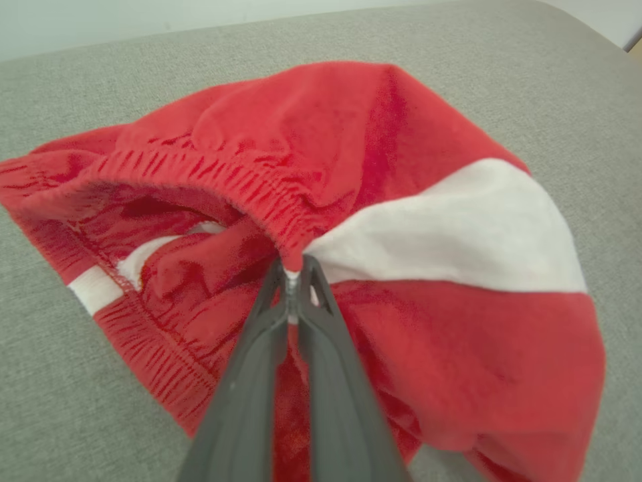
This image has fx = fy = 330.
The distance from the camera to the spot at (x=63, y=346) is 120 millimeters.
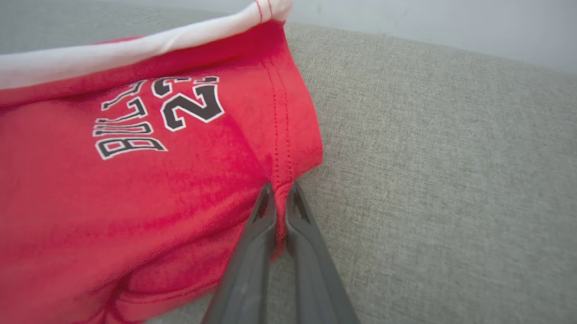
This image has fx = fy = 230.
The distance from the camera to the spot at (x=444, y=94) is 118 millimeters.
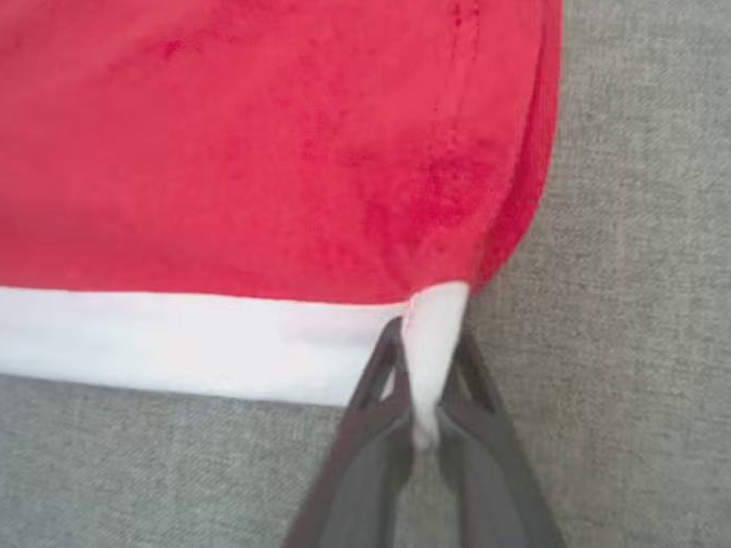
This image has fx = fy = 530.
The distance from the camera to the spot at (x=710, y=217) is 87 millimeters.
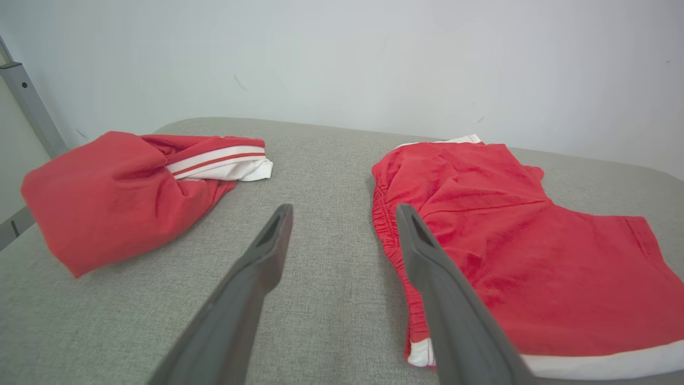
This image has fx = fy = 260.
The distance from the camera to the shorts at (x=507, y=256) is 228 millimeters.
